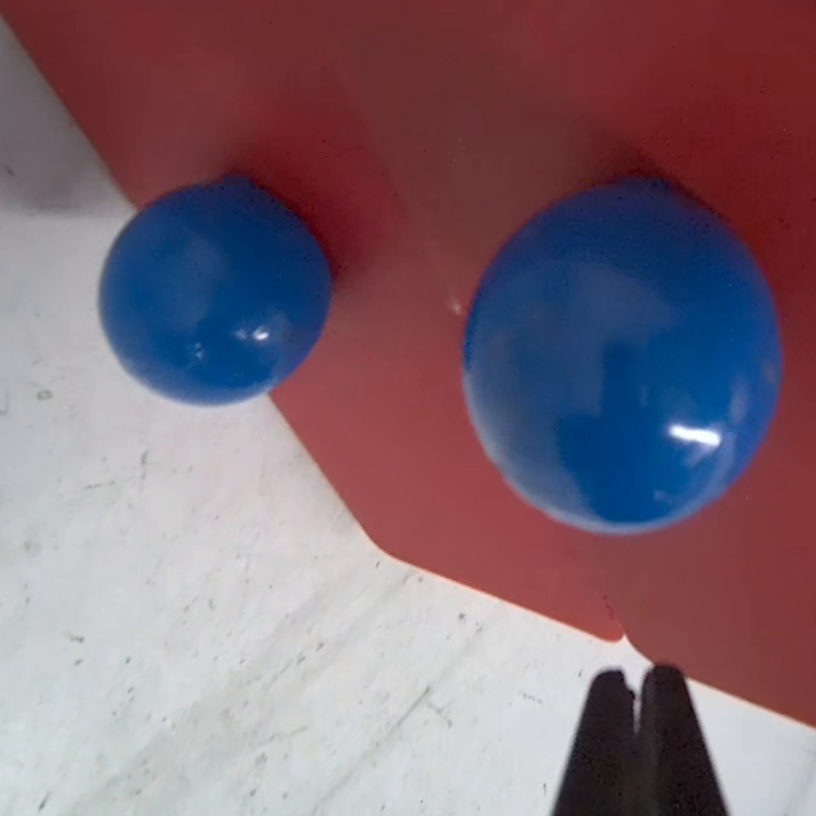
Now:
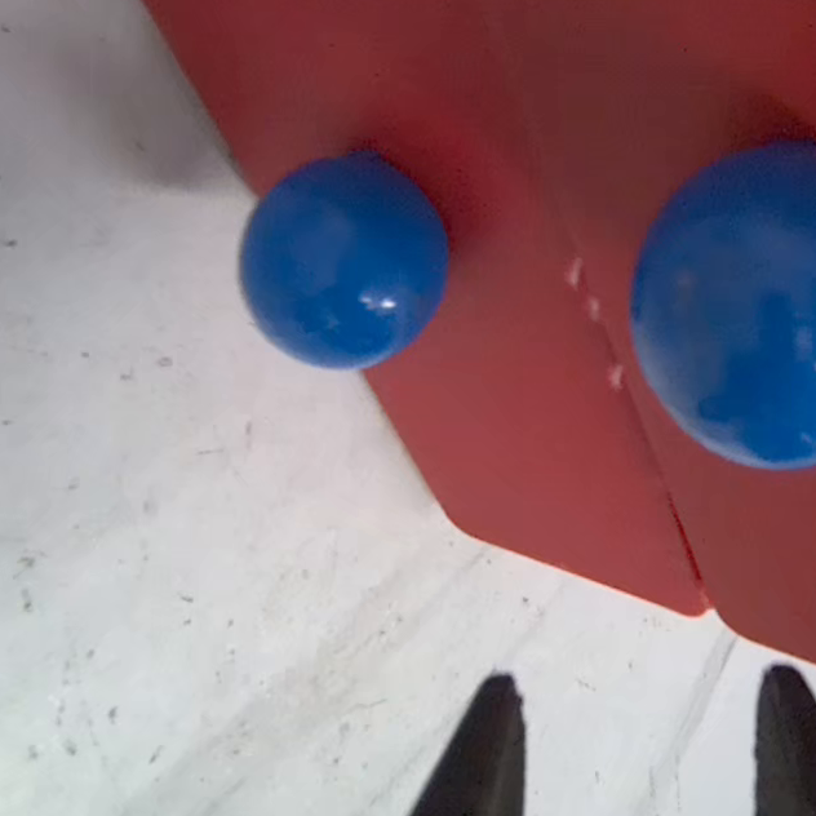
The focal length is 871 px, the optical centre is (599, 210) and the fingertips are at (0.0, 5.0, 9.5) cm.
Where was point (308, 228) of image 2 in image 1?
[174, 261]
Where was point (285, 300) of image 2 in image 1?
[151, 336]
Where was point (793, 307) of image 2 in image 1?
[635, 358]
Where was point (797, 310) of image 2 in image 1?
[639, 361]
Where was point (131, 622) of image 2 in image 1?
[12, 667]
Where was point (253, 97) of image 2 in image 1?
[121, 120]
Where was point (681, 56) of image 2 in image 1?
[524, 84]
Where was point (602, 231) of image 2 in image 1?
[458, 269]
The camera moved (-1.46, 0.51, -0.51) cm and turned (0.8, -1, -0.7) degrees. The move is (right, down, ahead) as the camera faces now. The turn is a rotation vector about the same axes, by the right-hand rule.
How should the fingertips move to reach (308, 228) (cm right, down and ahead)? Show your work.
Match in image 1: (174, 261)
Lens distortion: small
Corrected for the turn = (174, 261) rotated by (-0.8, 1, 0.7) degrees = (192, 268)
Parallax in x = 192 − 308 = -116 px
Pixels from centre = 192 − 599 = -407 px
Depth = (focal length × move right − pixels from centre × move ahead) ÷ parallax = (871 × (-1.46) − (-407) × (-0.51)) ÷ (-116) = (-1271.66 − 207.57) ÷ (-116) = -1479.23 ÷ (-116) = 12.8 cm
Right of the camera = (x − centre x) × depth ÷ focal length = (308 − 599) × 12.8 ÷ 871 = -4.3 cm
Down from the camera = (y − centre y) × depth ÷ focal length = (228 − 210) × 12.8 ÷ 871 = 0.3 cm
Offset = (right, down, depth) − fingertips = (-4.3, 0.3, 12.8) − (0.0, 5.0, 9.5) = (-4.3, -4.7, 3.3) cm
If I closed now, would that point be between the fingertips? no
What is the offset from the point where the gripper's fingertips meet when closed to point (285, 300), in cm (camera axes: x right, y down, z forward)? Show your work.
Match in image 1: (151, 336)
Lens distortion: small
Corrected for the turn = (151, 336) rotated by (-0.8, 1, 0.7) degrees = (168, 342)
Parallax in x = 168 − 285 = -117 px
Pixels from centre = 168 − 599 = -431 px
Depth = (focal length × move right − pixels from centre × move ahead) ÷ parallax = (871 × (-1.46) − (-431) × (-0.51)) ÷ (-117) = (-1271.66 − 219.81) ÷ (-117) = -1491.47 ÷ (-117) = 12.7 cm
Right of the camera = (x − centre x) × depth ÷ focal length = (285 − 599) × 12.7 ÷ 871 = -4.6 cm
Down from the camera = (y − centre y) × depth ÷ focal length = (300 − 210) × 12.7 ÷ 871 = 1.3 cm
Offset = (right, down, depth) − fingertips = (-4.6, 1.3, 12.7) − (0.0, 5.0, 9.5) = (-4.6, -3.7, 3.2) cm
If I closed now, would that point be between the fingertips? no
